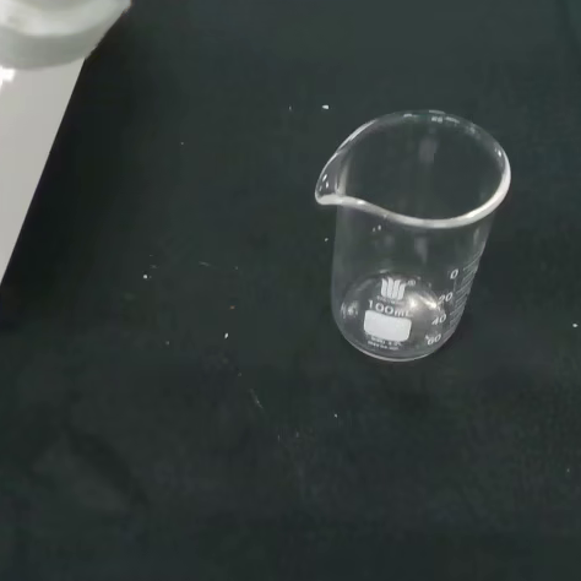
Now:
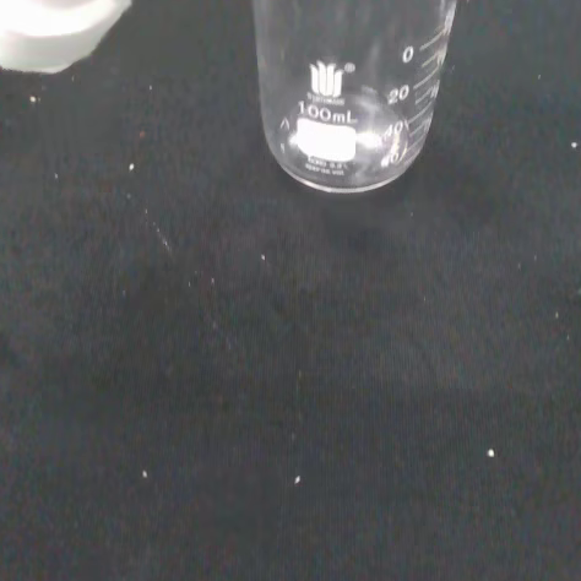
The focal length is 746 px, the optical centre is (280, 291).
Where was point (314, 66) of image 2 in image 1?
[385, 280]
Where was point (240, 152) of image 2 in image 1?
[312, 325]
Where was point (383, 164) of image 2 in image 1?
[429, 343]
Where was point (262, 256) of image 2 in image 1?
[335, 415]
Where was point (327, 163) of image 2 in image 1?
[386, 341]
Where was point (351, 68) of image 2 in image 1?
[412, 283]
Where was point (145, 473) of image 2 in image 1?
out of view
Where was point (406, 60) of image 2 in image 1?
[452, 277]
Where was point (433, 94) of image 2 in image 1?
[467, 292]
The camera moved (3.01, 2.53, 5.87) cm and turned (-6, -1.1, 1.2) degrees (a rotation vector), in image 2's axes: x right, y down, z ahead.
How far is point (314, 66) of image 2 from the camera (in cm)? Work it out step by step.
In image 1: (385, 280)
Lens distortion: small
With the camera's turn undone = (385, 280) rotated by (6, 1.1, -1.2) degrees = (399, 199)
Parallax in y = 199 - 66 = 133 px
Pixels from centre = 199 - 291 = -92 px
Depth = (focal length · move down - pixels from centre · move ahead) / parallax = (746 · 2.53 - (-92) · 5.87) / 133 = (1887.38 - (-540.04)) / 133 = 2427.42 / 133 = 18.3 cm
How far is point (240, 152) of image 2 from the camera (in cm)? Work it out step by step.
In image 1: (312, 325)
Lens distortion: small
With the camera's turn undone = (312, 325) rotated by (6, 1.1, -1.2) degrees = (326, 246)
Parallax in y = 246 - 152 = 94 px
Pixels from centre = 246 - 291 = -45 px
Depth = (focal length · move down - pixels from centre · move ahead) / parallax = (746 · 2.53 - (-45) · 5.87) / 94 = (1887.38 - (-264.15)) / 94 = 2151.53 / 94 = 22.9 cm
